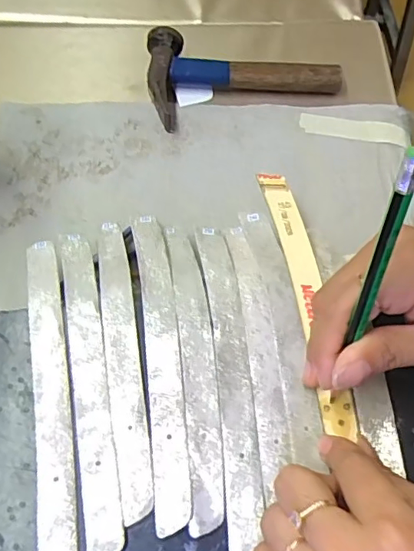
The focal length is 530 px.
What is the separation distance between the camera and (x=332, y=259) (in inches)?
13.48

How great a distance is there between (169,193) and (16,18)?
0.24 meters

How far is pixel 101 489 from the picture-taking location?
0.27 meters

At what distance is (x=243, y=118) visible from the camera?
1.405 ft

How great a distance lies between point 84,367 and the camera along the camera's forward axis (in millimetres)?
293

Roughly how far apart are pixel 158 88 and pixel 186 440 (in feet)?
0.88

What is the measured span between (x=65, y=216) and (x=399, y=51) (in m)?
1.24

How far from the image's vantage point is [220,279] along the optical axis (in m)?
0.32

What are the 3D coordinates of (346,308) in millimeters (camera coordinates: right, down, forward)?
(63, 15, 236)

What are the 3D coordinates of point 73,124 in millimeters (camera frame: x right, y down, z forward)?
(-106, -120, 426)

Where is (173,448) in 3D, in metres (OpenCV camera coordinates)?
(-0.017, 0.089, 0.274)

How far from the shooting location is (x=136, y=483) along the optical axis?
0.27m

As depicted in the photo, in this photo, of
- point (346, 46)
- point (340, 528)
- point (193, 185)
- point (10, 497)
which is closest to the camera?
point (340, 528)

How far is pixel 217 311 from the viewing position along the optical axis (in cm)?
30.6

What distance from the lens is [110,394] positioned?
28.6 cm

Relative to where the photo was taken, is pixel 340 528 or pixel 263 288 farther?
pixel 263 288

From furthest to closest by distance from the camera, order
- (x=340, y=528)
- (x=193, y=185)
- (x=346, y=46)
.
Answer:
(x=346, y=46), (x=193, y=185), (x=340, y=528)

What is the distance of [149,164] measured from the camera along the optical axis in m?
0.41

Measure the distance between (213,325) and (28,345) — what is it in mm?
103

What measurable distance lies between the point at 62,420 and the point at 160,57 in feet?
0.96

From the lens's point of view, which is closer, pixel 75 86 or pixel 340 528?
pixel 340 528

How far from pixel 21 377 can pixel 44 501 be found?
65mm

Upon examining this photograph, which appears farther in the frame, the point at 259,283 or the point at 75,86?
the point at 75,86
